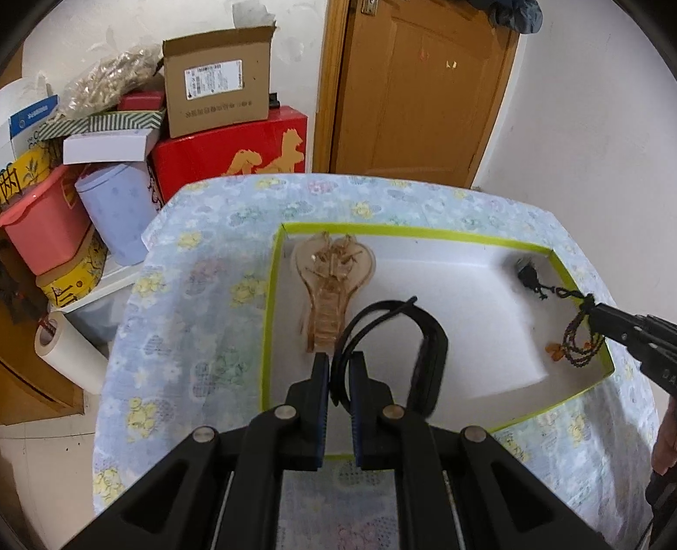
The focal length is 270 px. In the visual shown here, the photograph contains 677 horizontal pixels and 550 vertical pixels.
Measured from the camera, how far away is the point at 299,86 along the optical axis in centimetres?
65.8

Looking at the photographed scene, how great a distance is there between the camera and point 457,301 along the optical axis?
197 millimetres

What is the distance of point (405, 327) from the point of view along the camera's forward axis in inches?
6.92

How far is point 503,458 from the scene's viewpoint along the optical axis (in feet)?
0.158

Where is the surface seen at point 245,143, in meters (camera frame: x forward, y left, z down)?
(0.568, 0.225, -0.325)

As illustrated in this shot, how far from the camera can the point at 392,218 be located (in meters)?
0.264

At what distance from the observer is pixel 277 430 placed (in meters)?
0.065

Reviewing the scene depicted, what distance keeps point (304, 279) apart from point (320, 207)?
0.140 m

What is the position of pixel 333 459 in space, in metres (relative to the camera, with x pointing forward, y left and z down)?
(0.115, 0.002, 0.096)

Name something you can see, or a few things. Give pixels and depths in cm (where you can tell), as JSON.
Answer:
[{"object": "green-rimmed white tray", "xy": [428, 233], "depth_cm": 20.7}, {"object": "black band", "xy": [432, 340]}, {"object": "table", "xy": [202, 271], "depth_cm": 19.2}]

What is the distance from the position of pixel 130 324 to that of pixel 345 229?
17.8 cm

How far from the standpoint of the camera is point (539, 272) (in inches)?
9.30

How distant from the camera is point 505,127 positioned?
3.387ft

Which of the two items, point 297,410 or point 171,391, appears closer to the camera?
point 297,410

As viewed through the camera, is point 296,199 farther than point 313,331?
Yes

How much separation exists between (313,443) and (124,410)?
0.454 feet

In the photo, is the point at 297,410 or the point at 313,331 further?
the point at 313,331

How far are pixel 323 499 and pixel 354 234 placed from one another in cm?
17.6
